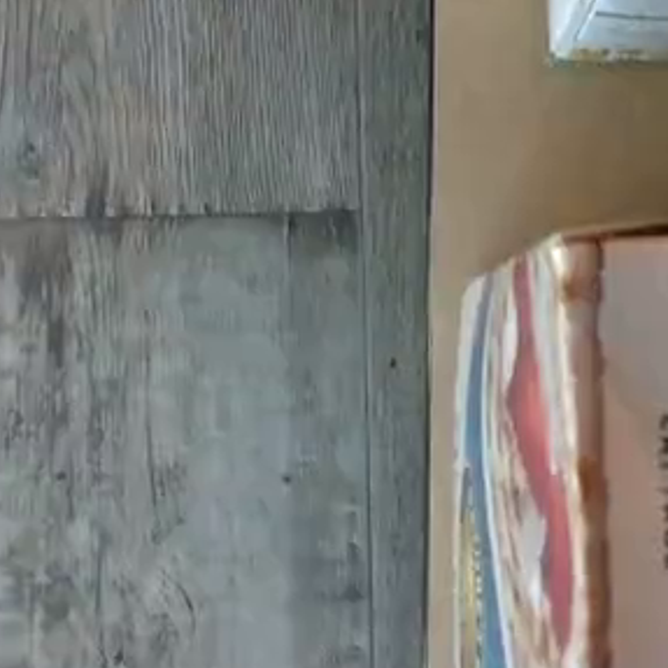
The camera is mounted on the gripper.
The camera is 344 mm above the table.
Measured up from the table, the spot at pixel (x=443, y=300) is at 0 mm.
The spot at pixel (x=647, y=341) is 200 mm above the table.
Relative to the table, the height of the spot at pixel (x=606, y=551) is 199 mm.
